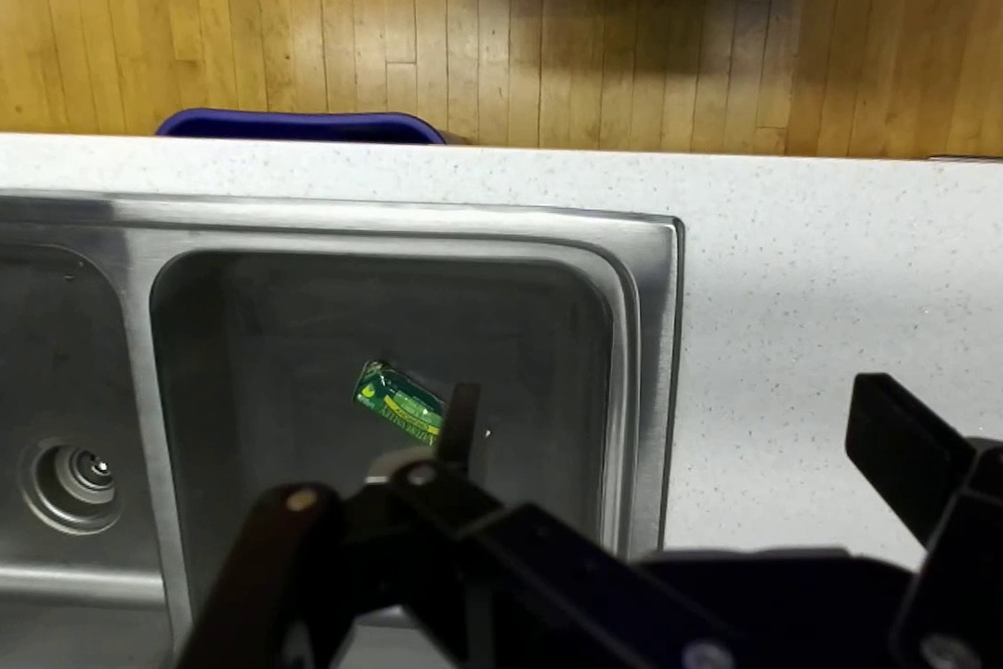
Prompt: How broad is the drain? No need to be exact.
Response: approx. 11 centimetres

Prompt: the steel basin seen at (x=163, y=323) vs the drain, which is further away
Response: the drain

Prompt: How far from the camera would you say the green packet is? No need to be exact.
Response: approx. 66 centimetres

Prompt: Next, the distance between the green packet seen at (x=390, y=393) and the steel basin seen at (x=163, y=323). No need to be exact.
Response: approx. 21 centimetres

